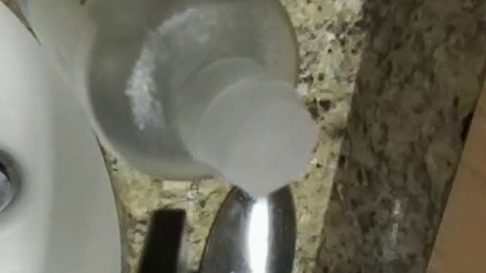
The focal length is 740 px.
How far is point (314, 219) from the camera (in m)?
0.399
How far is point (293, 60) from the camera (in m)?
0.186
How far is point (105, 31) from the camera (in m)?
0.177
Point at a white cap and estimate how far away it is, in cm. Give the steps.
Location: (251, 137)
Edges: (213, 95), (301, 175)
Span in pixels = sqrt((301 - 213)^2 + (175 - 95)^2) = 119 px
Actual span ≈ 2.6 cm
Distance = focal length * actual span / span in pixels = 740 * 2.6 / 119 = 16.2 cm
